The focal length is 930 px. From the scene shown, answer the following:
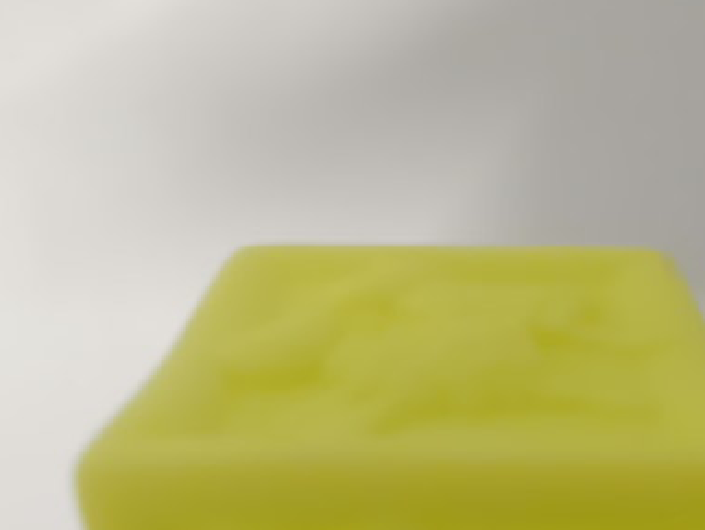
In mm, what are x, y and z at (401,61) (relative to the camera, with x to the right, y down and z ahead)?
(9, -39, 177)

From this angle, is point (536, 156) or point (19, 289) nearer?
point (536, 156)

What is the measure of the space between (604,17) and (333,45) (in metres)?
0.051

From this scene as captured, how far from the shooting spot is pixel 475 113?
0.584ft

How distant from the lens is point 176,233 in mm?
193

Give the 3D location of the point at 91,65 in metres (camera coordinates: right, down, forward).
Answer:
(-0.049, -0.038, 0.184)

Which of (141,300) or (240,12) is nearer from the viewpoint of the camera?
(240,12)

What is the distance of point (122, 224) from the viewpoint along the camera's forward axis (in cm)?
19.3

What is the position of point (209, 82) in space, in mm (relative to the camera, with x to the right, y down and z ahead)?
(-27, -35, 182)

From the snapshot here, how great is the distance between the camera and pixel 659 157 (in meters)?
0.177

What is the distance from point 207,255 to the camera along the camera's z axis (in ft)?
0.634

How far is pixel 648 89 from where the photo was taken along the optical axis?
173 mm

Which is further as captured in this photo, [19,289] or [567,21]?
[19,289]

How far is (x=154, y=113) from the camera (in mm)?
185

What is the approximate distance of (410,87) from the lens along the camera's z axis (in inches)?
7.00

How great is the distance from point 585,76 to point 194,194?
80 mm

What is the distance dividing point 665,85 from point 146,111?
0.327 feet

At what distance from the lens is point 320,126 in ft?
0.598

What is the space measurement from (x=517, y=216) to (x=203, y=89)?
0.066m

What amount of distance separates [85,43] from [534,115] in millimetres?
86
